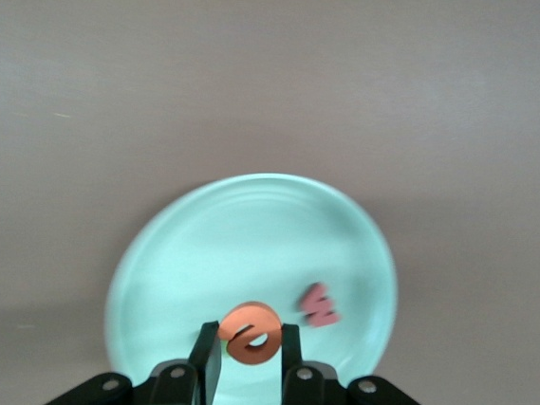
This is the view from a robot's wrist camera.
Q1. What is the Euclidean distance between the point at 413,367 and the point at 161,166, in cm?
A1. Looks like 26.8 cm.

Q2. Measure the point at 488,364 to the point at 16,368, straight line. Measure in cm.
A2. ~38.5 cm

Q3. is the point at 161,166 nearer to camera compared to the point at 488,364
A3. Yes

